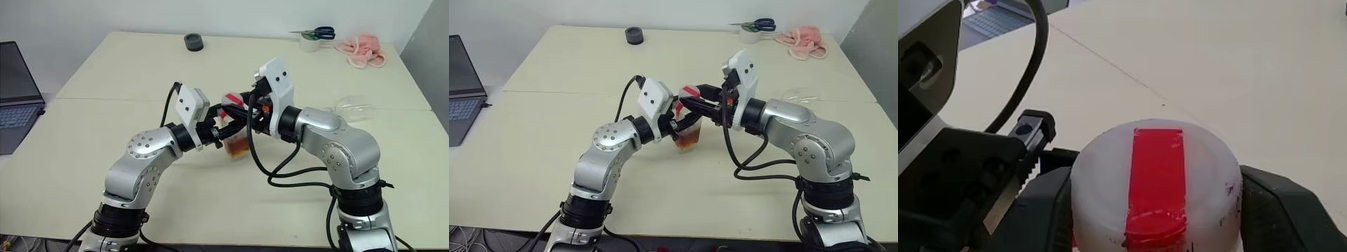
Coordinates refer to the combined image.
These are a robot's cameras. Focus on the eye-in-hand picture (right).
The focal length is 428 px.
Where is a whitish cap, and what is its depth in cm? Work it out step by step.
Location: (1155, 204)
Opposite edges: (1073, 208), (1240, 208)
Span in pixels = 1240 − 1073 = 167 px
True span ≈ 3.4 cm
Depth = focal length × true span ÷ span in pixels = 428 × 3.4 ÷ 167 = 8.7 cm
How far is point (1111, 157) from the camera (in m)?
0.095
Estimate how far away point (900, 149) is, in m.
0.123
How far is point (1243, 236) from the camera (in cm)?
9.2
